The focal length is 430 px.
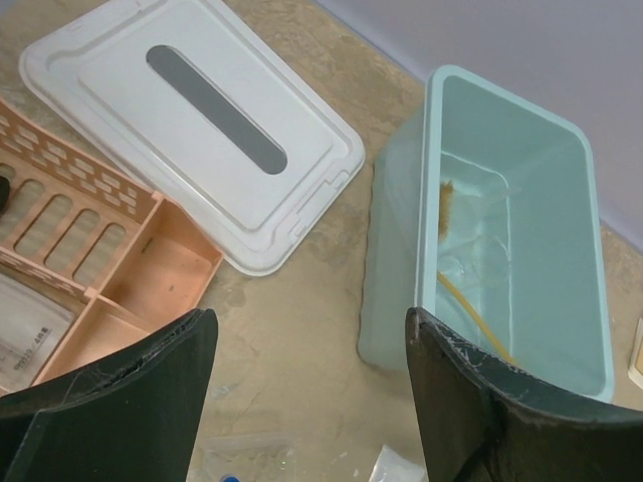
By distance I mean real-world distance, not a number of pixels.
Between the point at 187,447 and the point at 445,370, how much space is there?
74 mm

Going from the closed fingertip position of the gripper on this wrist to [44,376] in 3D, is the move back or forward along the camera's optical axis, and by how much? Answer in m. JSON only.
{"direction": "forward", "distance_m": 0.112}

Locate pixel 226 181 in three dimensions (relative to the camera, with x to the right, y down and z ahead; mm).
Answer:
(-90, -57, 415)

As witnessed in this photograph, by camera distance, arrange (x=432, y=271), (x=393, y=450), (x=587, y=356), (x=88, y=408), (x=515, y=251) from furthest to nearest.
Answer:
(x=515, y=251)
(x=393, y=450)
(x=587, y=356)
(x=432, y=271)
(x=88, y=408)

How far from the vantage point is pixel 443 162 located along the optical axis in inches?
20.36

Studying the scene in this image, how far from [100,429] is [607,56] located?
23.51 inches

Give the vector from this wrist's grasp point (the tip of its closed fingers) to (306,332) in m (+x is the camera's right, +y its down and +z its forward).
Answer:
(-0.010, 0.064, 0.276)

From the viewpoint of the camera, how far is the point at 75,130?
377 mm

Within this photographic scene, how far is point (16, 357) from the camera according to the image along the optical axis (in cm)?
30.6

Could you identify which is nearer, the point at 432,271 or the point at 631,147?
the point at 432,271

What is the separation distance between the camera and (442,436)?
0.10 metres

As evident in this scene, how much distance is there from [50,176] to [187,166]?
11.0 centimetres

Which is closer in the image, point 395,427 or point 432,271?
point 432,271

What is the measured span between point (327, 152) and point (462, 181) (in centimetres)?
18.8

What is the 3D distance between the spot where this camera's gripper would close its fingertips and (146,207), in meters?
0.23

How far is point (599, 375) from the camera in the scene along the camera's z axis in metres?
0.38

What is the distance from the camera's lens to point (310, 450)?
0.40 m

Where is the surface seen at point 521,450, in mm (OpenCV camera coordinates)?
(28, 30, 60)

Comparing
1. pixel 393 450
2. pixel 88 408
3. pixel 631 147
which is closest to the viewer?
pixel 88 408

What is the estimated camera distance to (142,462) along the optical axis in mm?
90

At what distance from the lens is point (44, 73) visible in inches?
14.67

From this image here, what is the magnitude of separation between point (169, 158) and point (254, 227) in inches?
3.93

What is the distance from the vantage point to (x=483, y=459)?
0.242 ft

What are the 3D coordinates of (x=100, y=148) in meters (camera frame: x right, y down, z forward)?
(-0.193, -0.081, 0.381)

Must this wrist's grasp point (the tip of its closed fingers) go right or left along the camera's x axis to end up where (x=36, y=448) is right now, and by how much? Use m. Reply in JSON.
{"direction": "left", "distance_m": 0.034}

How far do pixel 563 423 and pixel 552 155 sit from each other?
1.648ft

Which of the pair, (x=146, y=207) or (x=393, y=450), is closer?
(x=146, y=207)
